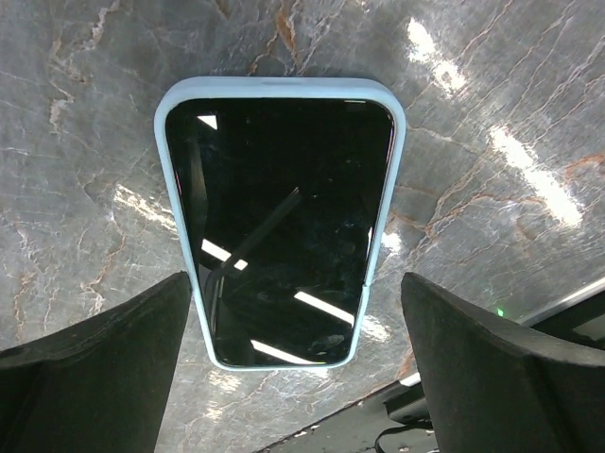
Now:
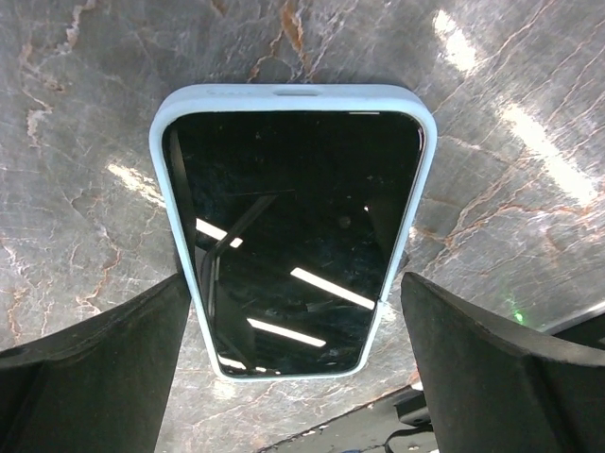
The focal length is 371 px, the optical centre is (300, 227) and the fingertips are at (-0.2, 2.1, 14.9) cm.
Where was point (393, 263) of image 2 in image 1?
[375, 247]
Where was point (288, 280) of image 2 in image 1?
[278, 263]
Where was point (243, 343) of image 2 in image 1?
[237, 330]
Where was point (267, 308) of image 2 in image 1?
[259, 291]
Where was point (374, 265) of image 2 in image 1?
[357, 248]
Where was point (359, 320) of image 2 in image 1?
[346, 306]
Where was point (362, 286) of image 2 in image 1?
[347, 270]
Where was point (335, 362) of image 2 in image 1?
[325, 352]
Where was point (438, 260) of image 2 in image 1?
[419, 248]
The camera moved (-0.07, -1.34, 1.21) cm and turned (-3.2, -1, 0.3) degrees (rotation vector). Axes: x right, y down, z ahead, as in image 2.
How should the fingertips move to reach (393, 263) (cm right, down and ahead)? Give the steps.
In image 1: (375, 247)
Lens distortion: small
Corrected for the turn = (375, 247) rotated by (3.2, 1, -0.3) degrees = (382, 226)
Parallax in y = 226 - 263 = -37 px
Pixels from centre = 226 - 227 = -1 px
Depth = (focal length * move down - pixels from centre * move ahead) / parallax = (371 * (-1.34) - (-1) * 1.21) / (-37) = (-497.14 - (-1.21)) / (-37) = -495.93 / (-37) = 13.4 cm
Right of the camera = (x - centre x) * depth / focal length = (393 - 300) * 13.4 / 371 = 3.4 cm
Down from the camera = (y - centre y) * depth / focal length = (263 - 227) * 13.4 / 371 = 1.3 cm
Offset = (right, down, depth) - fingertips = (3.4, 1.3, 13.4) - (-0.2, 2.1, 14.9) = (3.6, -0.8, -1.5) cm
Between the fingers? maybe
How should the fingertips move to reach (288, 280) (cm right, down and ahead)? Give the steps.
In image 1: (278, 263)
Lens distortion: small
Corrected for the turn = (278, 263) rotated by (3.2, 1, -0.3) degrees = (285, 242)
Parallax in y = 242 - 280 = -38 px
Pixels from centre = 242 - 227 = 15 px
Depth = (focal length * move down - pixels from centre * move ahead) / parallax = (371 * (-1.34) - 15 * 1.21) / (-38) = (-497.14 - 18.15) / (-38) = -515.29 / (-38) = 13.6 cm
Right of the camera = (x - centre x) * depth / focal length = (288 - 300) * 13.6 / 371 = -0.4 cm
Down from the camera = (y - centre y) * depth / focal length = (280 - 227) * 13.6 / 371 = 1.9 cm
Offset = (right, down, depth) - fingertips = (-0.4, 1.9, 13.6) - (-0.2, 2.1, 14.9) = (-0.2, -0.2, -1.3) cm
Between the fingers? maybe
